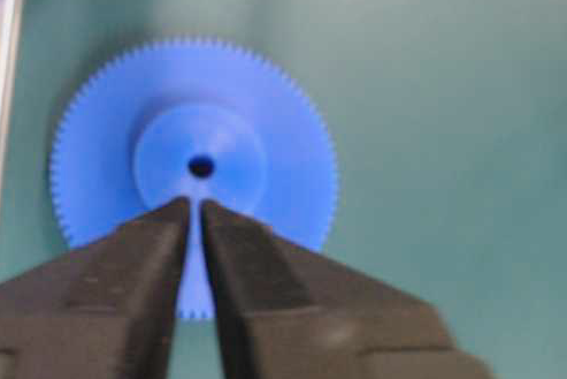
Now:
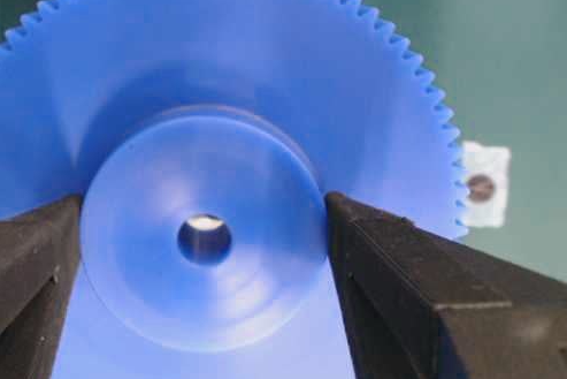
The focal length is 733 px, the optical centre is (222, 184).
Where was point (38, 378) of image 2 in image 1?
moved
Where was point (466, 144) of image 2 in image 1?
hidden
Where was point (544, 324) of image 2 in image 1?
on the gripper
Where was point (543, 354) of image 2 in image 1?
on the gripper
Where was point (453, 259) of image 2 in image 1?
on the gripper
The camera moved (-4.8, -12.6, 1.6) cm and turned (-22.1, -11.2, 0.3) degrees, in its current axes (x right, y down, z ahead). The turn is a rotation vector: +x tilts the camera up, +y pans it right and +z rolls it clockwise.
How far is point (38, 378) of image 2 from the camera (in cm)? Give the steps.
Match in image 1: it moved, so can't triangulate
Depth ~ 13.5 cm
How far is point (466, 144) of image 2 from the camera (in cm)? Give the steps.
Match in image 1: hidden, so can't triangulate
Depth ~ 27.0 cm
